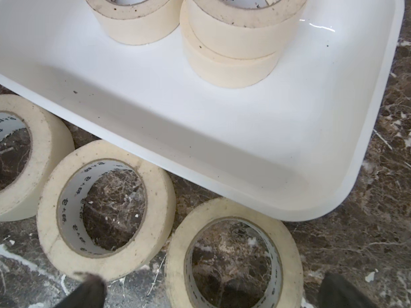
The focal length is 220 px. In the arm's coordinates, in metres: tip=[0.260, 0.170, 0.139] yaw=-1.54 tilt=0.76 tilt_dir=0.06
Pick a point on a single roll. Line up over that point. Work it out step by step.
Single roll: pixel (134, 26)
Going straight down, the gripper lands at: (218, 256)
Error right in the image ≈ -0.095 m
Error up in the image ≈ 0.225 m
Image right, in the arm's axes = (cos(yaw), sin(yaw)) = (cos(-1.54), sin(-1.54)) = (0.031, -1.000)
Image up, in the arm's axes = (-sin(yaw), cos(yaw)) = (1.000, 0.031)
Move = error right × image right + error up × image up = -0.095 × (0.031, -1.000) + 0.225 × (1.000, 0.031) = (0.222, 0.102) m
Target = tip + move = (0.260, 0.170) + (0.222, 0.102) = (0.482, 0.272) m
Length of the move = √(0.222² + 0.102²) = 0.244 m
Lined up before the move (within 0.02 m)? 0.244 ≥ 0.02, so no
